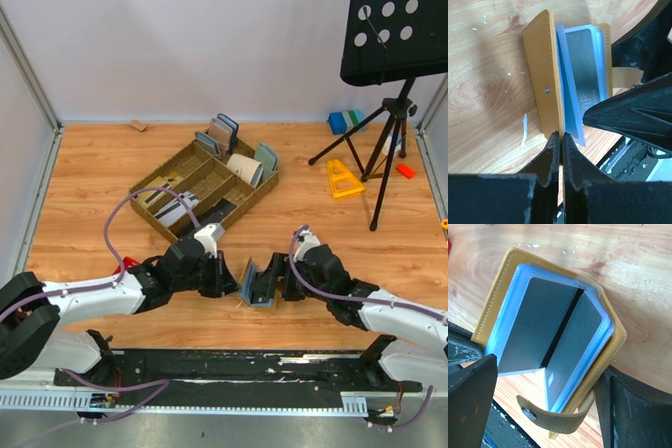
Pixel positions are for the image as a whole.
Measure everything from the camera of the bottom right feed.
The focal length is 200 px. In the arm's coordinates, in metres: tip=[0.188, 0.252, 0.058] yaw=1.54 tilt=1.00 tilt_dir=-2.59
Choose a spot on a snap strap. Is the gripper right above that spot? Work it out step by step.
Snap strap: pixel (561, 420)
Going straight down, the gripper lands at: (557, 355)
Gap right in the picture: about 0.033 m
Gap up in the picture: about -0.027 m
Picture right, in the arm's axes = (cos(yaw), sin(yaw)) = (cos(1.54), sin(1.54)) = (0.031, 1.000)
Picture up, in the arm's axes = (-sin(yaw), cos(yaw)) = (-1.000, 0.031)
Move = gap right * picture right + gap up * picture up = 0.033 * (0.031, 1.000) + (-0.027) * (-1.000, 0.031) = (0.028, 0.032) m
Target = tip + move = (0.188, 0.252) + (0.028, 0.032) = (0.216, 0.284) m
Length of the move = sqrt(0.028^2 + 0.032^2) = 0.043 m
Lined up (within 0.02 m)? 0.043 >= 0.02, so no
